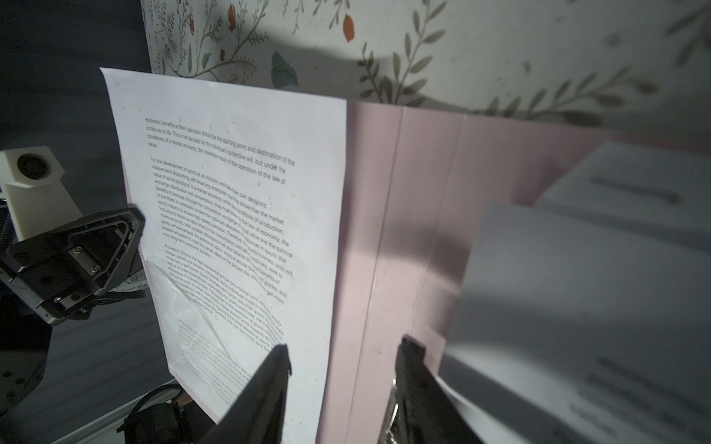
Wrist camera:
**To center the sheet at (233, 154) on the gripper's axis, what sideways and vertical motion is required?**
left by 6.3 cm, up by 5.2 cm

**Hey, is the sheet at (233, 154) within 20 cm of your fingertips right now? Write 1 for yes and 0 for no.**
1

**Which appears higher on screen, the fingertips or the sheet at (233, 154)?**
the sheet at (233, 154)

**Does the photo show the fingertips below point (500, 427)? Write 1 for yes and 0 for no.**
0

